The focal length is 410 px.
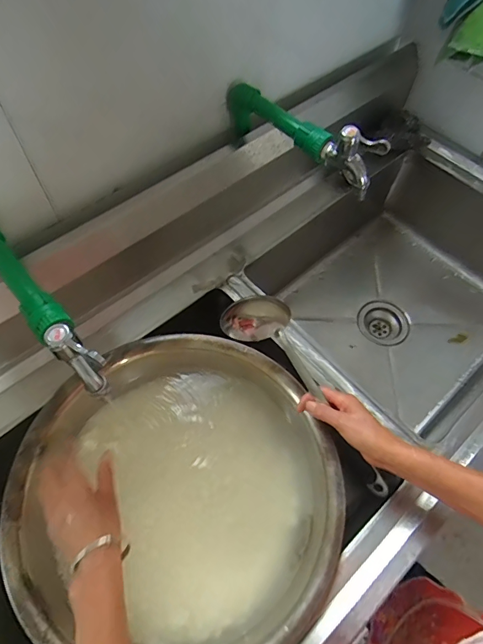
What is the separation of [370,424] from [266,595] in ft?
0.85

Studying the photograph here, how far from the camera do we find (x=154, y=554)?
1.737 ft

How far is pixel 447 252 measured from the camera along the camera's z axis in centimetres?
91.0

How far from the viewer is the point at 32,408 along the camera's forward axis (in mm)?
579

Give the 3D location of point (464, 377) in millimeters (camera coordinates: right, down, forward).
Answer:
(435, 108, 799)

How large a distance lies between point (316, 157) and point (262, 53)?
1.582ft

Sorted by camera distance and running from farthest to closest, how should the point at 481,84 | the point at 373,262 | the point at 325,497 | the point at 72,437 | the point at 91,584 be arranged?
the point at 373,262
the point at 481,84
the point at 72,437
the point at 325,497
the point at 91,584

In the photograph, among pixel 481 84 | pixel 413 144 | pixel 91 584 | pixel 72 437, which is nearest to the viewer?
pixel 91 584

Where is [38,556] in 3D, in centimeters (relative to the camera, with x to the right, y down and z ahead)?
(-23.8, 27.5, 48.0)

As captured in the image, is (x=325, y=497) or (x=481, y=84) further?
(x=481, y=84)

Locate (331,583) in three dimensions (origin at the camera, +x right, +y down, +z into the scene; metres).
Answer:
(0.102, 0.298, 0.467)

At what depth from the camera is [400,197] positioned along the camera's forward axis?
0.91 meters

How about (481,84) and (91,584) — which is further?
(481,84)

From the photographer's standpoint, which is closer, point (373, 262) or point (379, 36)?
point (379, 36)

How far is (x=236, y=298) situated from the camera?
2.178 feet

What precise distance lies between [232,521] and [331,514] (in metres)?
0.14

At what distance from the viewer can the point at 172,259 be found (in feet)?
2.40

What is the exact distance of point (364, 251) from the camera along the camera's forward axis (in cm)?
95.8

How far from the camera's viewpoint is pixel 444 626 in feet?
1.88

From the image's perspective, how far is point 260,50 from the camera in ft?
2.86

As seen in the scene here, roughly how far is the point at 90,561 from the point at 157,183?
633 millimetres

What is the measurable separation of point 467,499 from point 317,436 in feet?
0.60

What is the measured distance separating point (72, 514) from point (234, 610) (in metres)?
0.24
